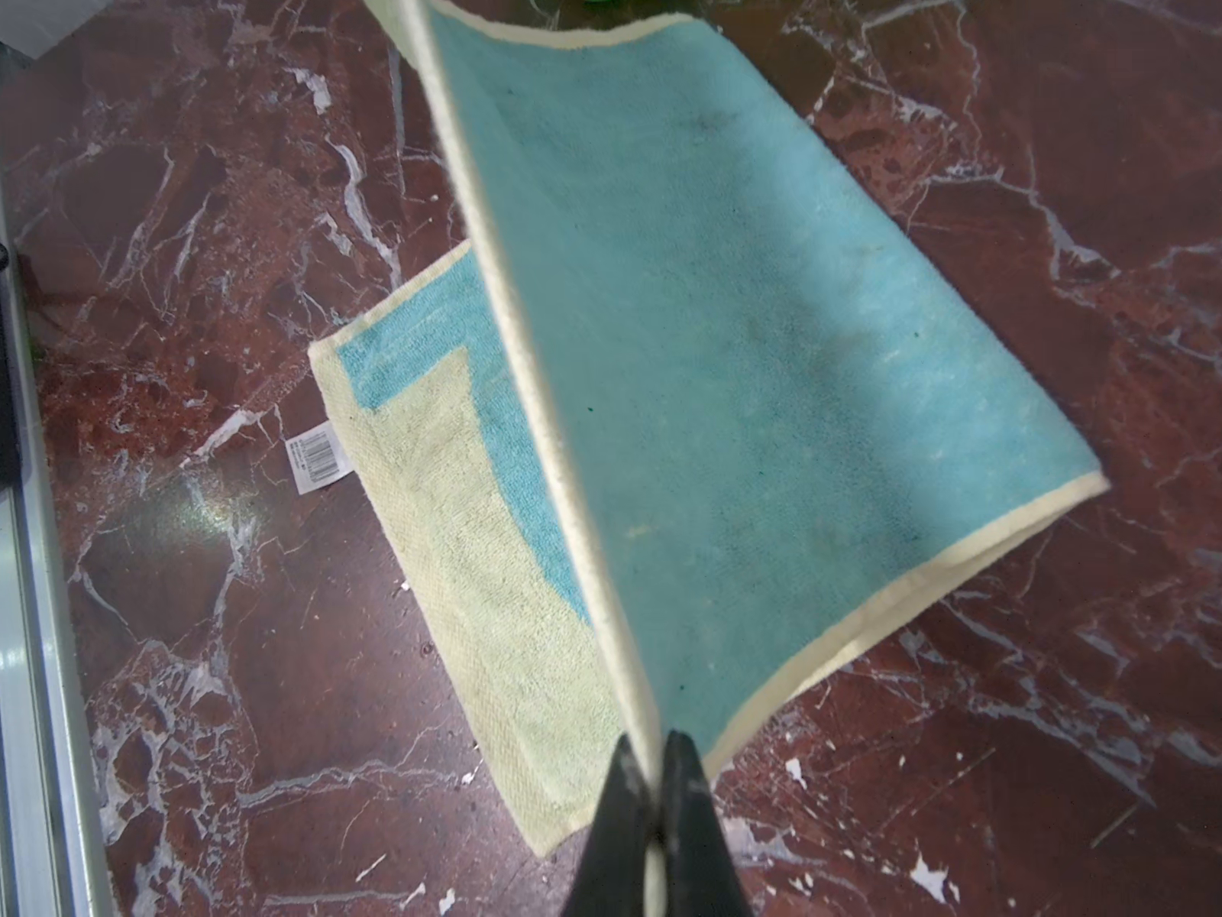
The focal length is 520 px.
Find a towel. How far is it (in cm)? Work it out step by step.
Pixel: (710, 294)
Edge pixels: (377, 510), (844, 170)
Apparent size = sqrt((844 - 377)**2 + (510 - 170)**2) = 578 px
Physical size ~ 25.7 cm
Depth = focal length * physical size / apparent size = 520 * 25.7 / 578 = 23.1 cm
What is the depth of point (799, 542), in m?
0.186
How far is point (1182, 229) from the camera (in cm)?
20.0
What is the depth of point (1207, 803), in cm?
16.1
